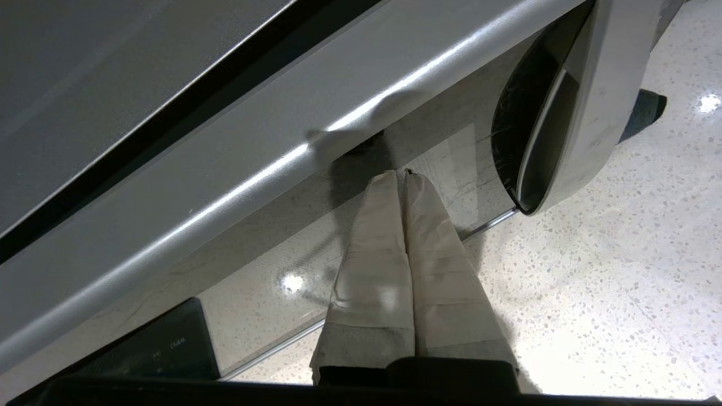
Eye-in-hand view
(1) How far does the camera sit from the surface at (634, 302)? No need to be exact.
Solution: About 29 cm.
(2) For the surface at (657, 159) and the surface at (643, 378), how much farther from the camera is the first? No need to be exact.
Solution: About 4 cm.
(3) what depth is the surface at (499, 245) at
No need to be exact.
Solution: About 34 cm.
(4) Compared with the surface at (709, 352), is the surface at (199, 18) farther from the camera? True or false?
Solution: False.
(5) Are the camera and the surface at (641, 298) separated by more than 58 cm? True or false?
Solution: False.
